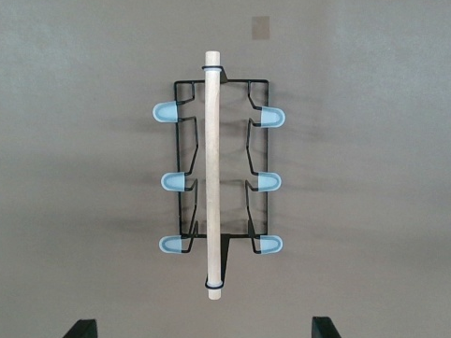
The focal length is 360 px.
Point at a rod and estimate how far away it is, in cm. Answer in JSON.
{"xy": [212, 57], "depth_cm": 32.8}
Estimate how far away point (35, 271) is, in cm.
57.4
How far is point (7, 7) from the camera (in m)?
0.49
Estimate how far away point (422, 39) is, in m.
0.48
